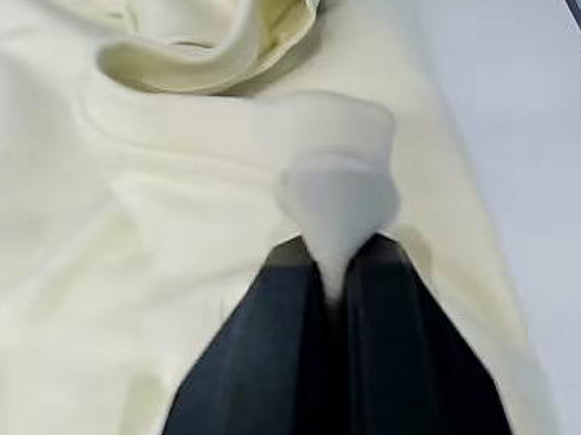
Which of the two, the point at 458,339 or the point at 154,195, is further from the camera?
the point at 154,195

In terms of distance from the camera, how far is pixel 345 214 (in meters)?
0.079

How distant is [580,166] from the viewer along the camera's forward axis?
0.599 ft

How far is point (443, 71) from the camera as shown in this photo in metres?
0.214

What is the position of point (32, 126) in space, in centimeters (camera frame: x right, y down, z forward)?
(-9.1, -3.3, 19.6)

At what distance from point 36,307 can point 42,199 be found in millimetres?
39

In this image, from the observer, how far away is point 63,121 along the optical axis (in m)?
0.196

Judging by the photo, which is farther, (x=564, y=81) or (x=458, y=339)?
(x=564, y=81)

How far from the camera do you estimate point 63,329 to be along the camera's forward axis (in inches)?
6.17

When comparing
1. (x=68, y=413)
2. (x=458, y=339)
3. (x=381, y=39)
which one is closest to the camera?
(x=458, y=339)

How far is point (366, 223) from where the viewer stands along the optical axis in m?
0.079

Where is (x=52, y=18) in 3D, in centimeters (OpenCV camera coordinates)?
(-9.7, -8.2, 22.6)

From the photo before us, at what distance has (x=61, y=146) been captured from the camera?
0.190m

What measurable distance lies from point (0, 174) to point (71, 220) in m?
0.035

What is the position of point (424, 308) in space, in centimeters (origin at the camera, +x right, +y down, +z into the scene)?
(1.8, 1.2, 6.4)

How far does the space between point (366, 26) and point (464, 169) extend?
8.1cm

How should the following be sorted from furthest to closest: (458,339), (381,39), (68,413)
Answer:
(381,39), (68,413), (458,339)

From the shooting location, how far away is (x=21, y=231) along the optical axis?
0.576 ft

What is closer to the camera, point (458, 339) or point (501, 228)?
point (458, 339)

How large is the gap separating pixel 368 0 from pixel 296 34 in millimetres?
55

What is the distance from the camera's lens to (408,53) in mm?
208

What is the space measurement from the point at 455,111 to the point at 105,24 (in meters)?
0.152

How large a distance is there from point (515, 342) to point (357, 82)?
11.5cm
